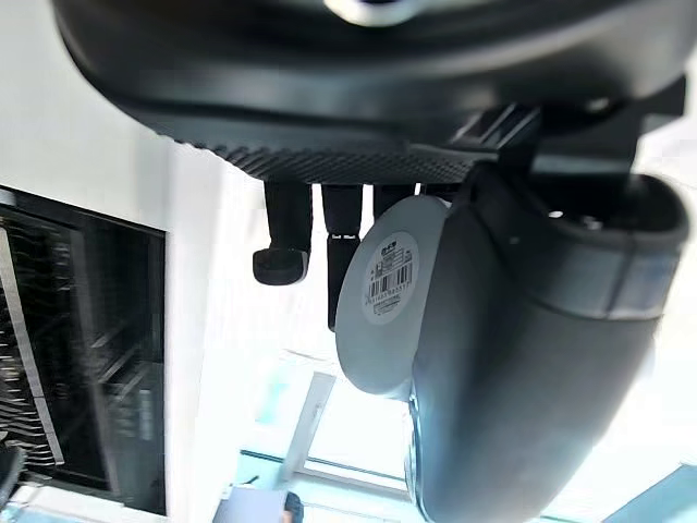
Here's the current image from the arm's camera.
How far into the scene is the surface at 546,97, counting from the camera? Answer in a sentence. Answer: Along the camera's viewing axis, the surface at 546,97 is 4.5 cm out.
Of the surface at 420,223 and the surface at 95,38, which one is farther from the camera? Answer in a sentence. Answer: In terms of distance to the camera, between the surface at 95,38 and the surface at 420,223 the larger belongs to the surface at 420,223.
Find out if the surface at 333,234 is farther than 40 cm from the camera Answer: nope
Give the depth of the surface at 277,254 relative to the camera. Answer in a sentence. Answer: The surface at 277,254 sits 13.4 cm from the camera.
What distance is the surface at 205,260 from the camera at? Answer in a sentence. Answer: The range from the camera to the surface at 205,260 is 27.4 cm.
